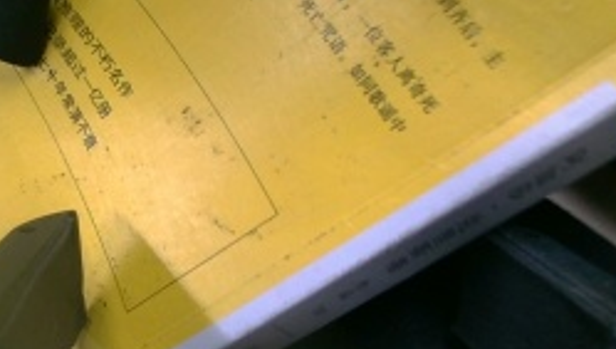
| pixel [11, 345] camera depth (inches) | 2.4 |
| pixel [332, 102] camera depth (inches) | 3.8 |
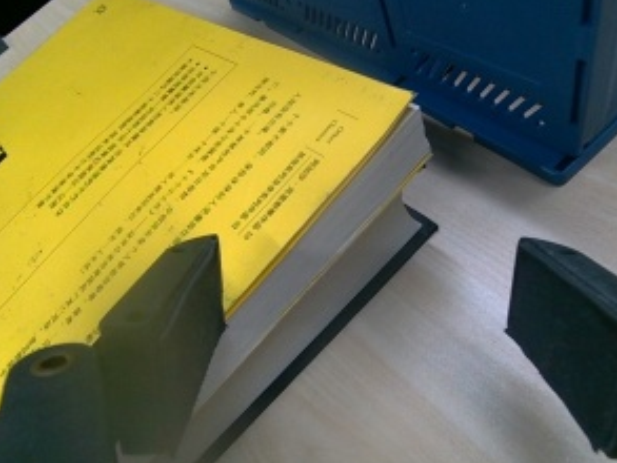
| pixel [295, 316] camera depth (inches) | 5.7 |
| pixel [516, 354] camera depth (inches) | 5.2 |
